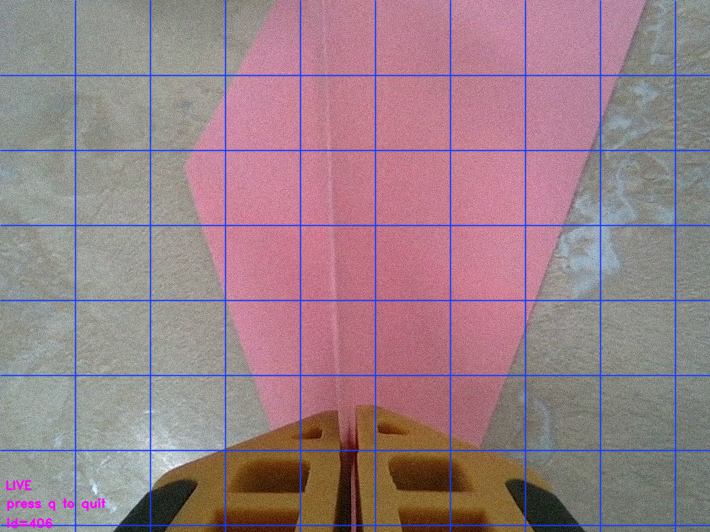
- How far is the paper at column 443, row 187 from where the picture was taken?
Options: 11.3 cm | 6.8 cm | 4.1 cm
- 11.3 cm
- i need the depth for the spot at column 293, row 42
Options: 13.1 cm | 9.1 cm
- 13.1 cm
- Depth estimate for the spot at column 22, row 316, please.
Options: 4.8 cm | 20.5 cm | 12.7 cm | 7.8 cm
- 12.7 cm
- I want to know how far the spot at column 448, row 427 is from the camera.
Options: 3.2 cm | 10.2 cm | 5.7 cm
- 10.2 cm
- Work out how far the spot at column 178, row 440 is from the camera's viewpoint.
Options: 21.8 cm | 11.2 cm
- 11.2 cm
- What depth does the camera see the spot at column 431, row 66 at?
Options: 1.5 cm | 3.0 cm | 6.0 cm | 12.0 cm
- 12.0 cm
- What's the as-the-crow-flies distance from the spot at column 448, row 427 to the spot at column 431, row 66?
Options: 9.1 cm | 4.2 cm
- 9.1 cm
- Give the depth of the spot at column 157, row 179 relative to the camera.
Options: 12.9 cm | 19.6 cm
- 12.9 cm
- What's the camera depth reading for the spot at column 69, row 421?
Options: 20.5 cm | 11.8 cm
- 11.8 cm
